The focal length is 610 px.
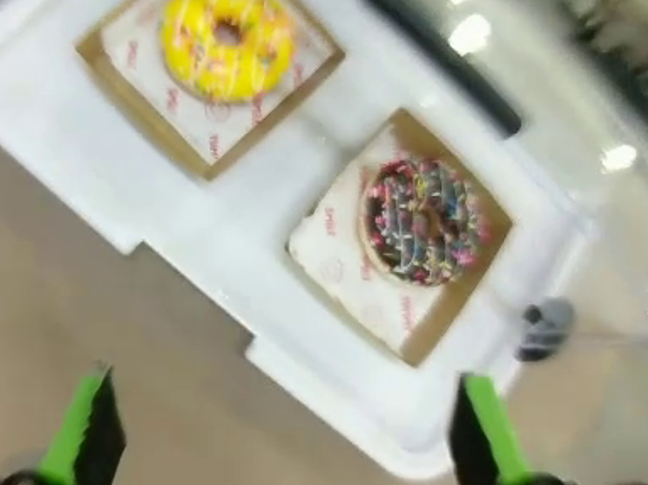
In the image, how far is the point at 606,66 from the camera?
1.311 metres

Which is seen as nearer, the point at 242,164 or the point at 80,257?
the point at 80,257

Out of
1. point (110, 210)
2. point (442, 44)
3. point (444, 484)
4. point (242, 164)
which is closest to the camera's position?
point (442, 44)

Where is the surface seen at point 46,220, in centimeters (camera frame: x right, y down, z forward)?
(-18.2, -1.4, 37.7)

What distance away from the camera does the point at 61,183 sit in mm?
359

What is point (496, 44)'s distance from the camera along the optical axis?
0.906 feet

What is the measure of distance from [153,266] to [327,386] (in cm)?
14.4

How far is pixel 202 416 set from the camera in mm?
403

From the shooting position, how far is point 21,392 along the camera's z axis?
0.362 metres

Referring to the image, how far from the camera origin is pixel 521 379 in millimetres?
491

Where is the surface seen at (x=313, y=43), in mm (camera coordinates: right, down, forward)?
(-5, -144, 430)

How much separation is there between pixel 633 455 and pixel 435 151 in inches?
62.55

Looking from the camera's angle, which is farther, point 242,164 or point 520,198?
point 520,198

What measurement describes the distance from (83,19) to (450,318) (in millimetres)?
337

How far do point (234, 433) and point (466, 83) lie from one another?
0.918 ft

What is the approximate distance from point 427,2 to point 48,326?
301mm

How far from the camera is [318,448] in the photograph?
429 mm

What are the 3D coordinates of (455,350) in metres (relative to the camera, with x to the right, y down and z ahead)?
(0.101, 0.082, 0.459)

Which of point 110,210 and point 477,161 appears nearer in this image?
point 110,210

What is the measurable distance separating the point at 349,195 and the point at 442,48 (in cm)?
18.4

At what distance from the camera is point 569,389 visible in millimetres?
512

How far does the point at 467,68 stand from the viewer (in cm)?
25.9

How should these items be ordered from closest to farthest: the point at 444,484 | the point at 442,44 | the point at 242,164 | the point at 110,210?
the point at 442,44 → the point at 110,210 → the point at 242,164 → the point at 444,484
